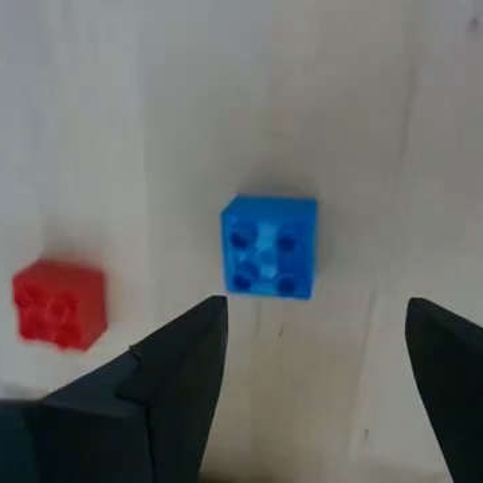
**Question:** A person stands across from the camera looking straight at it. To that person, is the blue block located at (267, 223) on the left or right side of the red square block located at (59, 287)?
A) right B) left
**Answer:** B)

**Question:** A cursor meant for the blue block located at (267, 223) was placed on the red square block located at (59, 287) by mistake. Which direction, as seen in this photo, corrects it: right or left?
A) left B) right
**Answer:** B)

